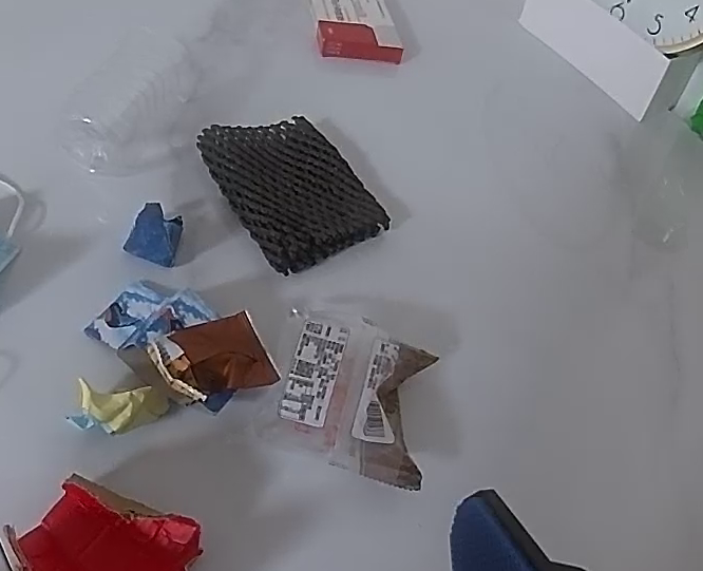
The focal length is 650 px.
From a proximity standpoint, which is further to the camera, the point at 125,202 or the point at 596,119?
the point at 596,119

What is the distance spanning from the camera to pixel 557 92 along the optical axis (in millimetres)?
668

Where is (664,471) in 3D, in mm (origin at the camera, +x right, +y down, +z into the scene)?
(231, 124, 415)

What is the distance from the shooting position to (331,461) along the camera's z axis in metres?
0.349

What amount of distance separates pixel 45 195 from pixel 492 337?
339 millimetres

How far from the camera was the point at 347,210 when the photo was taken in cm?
46.5

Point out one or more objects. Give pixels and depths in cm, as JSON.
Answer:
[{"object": "red liner", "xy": [109, 551], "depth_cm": 28.1}]

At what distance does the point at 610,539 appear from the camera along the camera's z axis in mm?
376

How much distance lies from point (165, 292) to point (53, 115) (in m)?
0.217

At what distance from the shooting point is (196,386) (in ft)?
1.095

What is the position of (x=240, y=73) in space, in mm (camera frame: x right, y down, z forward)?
(-96, -196, 575)

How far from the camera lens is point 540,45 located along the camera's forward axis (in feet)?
2.384

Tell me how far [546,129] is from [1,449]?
1.803 feet

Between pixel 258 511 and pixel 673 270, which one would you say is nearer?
pixel 258 511

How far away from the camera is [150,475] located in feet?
1.110

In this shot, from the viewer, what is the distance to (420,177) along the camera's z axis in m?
0.531

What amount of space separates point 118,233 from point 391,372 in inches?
8.41

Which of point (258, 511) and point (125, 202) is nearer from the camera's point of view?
point (258, 511)
